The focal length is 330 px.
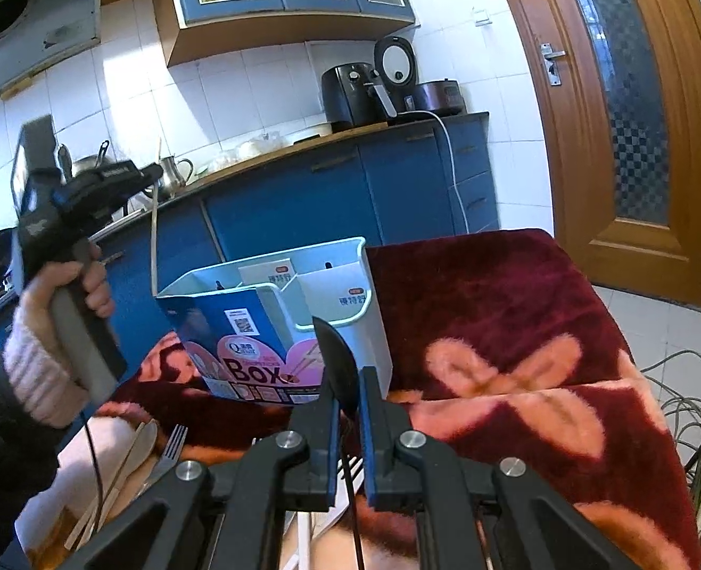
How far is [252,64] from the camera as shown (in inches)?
42.81

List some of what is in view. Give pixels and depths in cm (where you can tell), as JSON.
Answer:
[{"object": "wooden door", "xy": [627, 111]}, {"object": "fork", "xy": [170, 452], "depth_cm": 22.9}, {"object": "black spoon", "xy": [340, 365], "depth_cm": 10.5}, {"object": "chopstick", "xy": [154, 244]}, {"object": "pale spoon", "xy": [140, 452], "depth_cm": 22.9}, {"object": "box", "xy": [265, 328], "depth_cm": 22.0}]

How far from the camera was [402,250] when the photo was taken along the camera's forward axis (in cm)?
50.2

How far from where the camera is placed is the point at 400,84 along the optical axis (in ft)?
4.317

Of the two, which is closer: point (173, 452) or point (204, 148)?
point (173, 452)

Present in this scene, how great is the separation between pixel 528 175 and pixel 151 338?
59.38 inches

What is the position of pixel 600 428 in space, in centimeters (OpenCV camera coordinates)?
(15.9, 8.9, 14.6)

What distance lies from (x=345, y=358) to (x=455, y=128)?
1.299 meters

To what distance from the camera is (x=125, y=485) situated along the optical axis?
19.7cm

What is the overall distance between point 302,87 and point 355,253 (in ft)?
4.348

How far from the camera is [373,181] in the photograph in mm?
946

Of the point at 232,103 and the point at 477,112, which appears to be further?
the point at 477,112

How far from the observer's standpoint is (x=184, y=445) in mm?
235

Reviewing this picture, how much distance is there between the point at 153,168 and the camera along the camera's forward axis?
0.869 feet

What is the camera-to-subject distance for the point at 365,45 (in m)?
1.367

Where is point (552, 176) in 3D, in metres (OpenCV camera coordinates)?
(0.842, -0.460, 1.122)

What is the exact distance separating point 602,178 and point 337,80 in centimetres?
109.4

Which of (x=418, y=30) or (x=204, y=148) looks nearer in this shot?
(x=204, y=148)
